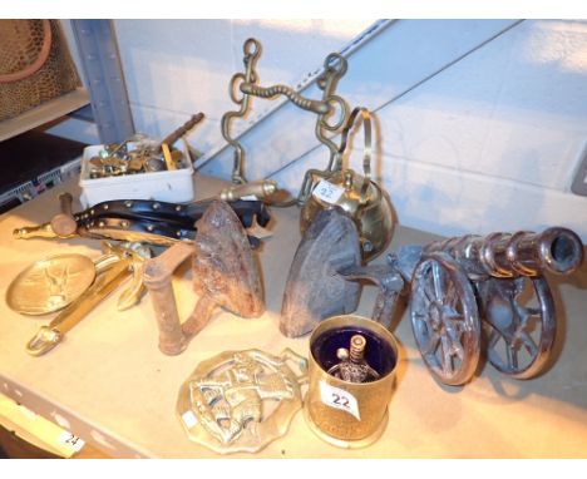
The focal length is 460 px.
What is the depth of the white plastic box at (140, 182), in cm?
79.5
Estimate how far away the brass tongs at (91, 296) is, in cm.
66.7
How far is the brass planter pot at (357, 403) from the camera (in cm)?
49.8
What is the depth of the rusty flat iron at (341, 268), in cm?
57.5
